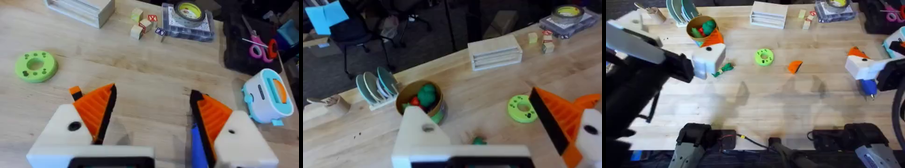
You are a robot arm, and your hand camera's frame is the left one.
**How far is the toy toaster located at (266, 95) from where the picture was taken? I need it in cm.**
Roughly 43.0cm.

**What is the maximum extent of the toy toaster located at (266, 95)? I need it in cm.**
Roughly 14.0cm.

